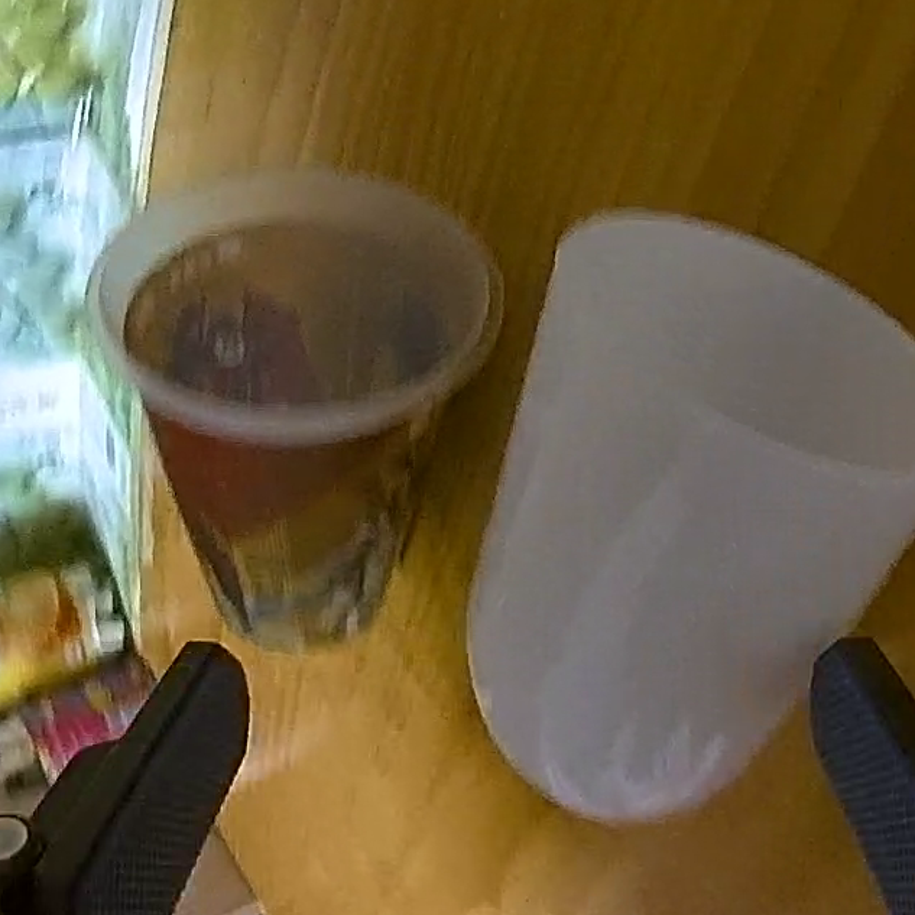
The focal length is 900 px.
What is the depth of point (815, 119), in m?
0.136
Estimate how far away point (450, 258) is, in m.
0.202
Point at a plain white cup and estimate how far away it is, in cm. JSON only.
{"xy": [732, 440], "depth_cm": 9.6}
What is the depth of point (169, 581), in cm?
46.4
